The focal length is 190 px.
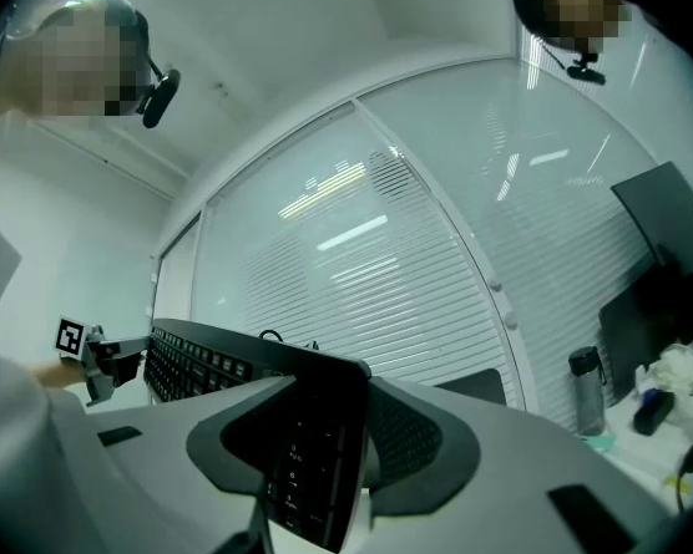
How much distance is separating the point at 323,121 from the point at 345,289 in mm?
1036

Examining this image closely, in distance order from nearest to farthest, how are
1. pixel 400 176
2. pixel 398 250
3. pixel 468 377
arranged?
pixel 468 377 → pixel 398 250 → pixel 400 176

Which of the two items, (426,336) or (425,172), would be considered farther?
(425,172)

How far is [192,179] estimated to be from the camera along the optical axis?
156.3 centimetres

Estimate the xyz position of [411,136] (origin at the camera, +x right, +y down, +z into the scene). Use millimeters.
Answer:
(255, -539, 612)

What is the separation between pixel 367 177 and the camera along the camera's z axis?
0.649m

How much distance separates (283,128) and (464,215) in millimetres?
1227

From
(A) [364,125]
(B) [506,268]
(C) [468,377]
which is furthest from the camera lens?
(A) [364,125]

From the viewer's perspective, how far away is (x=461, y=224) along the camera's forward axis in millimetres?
447

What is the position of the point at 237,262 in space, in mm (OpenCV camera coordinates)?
(-502, -72, 788)

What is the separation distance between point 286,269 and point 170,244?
5.168 feet

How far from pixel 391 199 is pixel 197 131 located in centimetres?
238.8

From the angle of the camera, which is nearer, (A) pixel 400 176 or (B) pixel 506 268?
(B) pixel 506 268

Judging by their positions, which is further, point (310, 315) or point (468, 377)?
point (310, 315)

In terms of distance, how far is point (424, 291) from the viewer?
45.3 cm

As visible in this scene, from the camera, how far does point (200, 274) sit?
2.954 ft

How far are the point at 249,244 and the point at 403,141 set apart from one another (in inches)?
30.42

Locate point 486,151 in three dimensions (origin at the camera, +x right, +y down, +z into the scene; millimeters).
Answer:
(464, -414, 478)

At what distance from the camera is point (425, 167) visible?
1.793 ft

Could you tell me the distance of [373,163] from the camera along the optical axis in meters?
0.663

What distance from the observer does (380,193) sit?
602 millimetres

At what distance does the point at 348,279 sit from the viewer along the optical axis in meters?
0.548

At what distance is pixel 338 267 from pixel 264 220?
480 millimetres
